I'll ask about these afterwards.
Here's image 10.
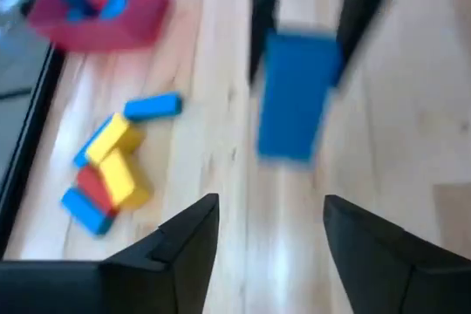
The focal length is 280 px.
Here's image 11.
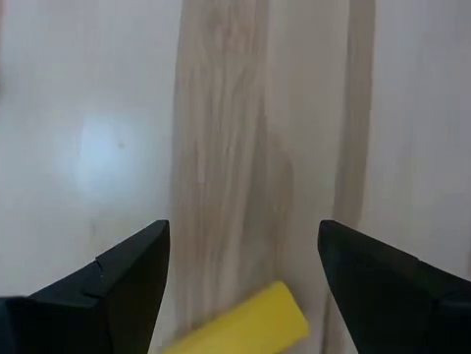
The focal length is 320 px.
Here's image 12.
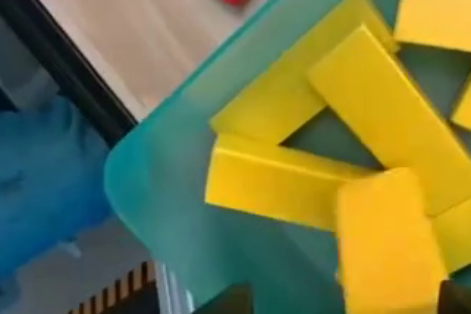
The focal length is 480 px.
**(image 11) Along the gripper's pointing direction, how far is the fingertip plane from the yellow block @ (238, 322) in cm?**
2.4

